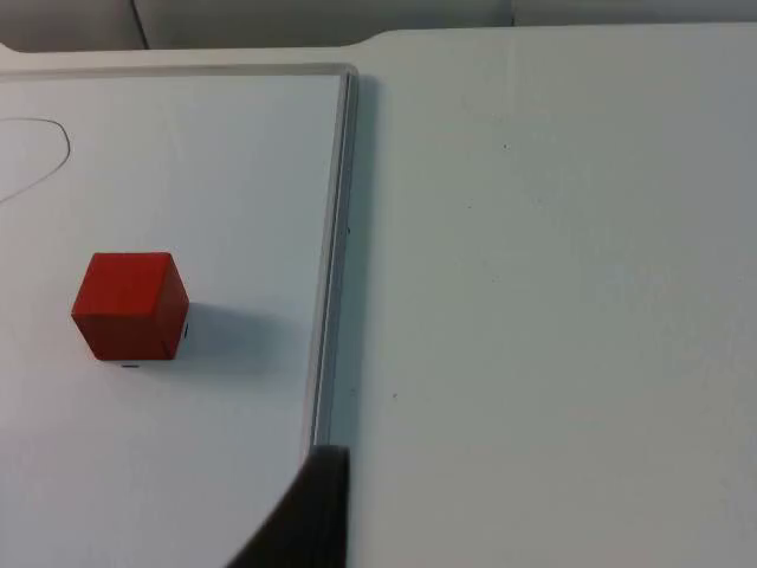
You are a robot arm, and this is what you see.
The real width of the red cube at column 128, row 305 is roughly 0.074 m.
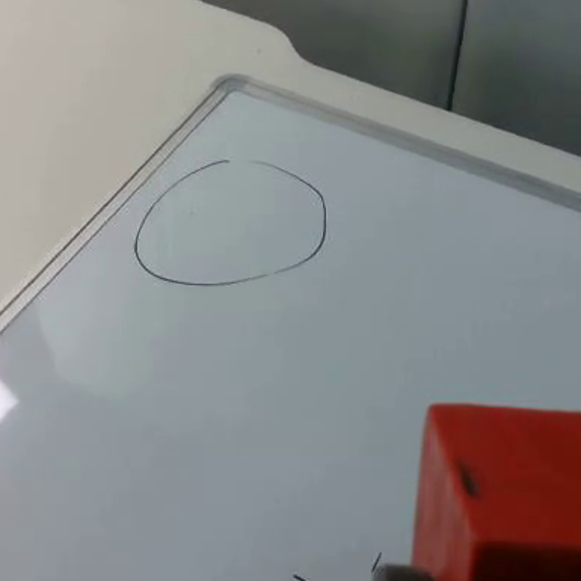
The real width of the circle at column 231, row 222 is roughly 0.130 m.
